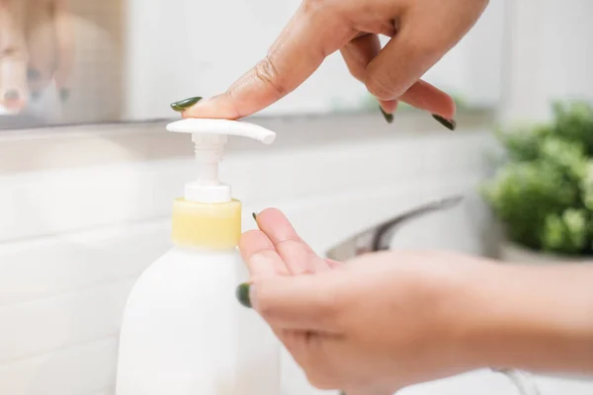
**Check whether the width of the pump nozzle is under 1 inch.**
No.

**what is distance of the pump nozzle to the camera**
Approximately 18.6 inches.

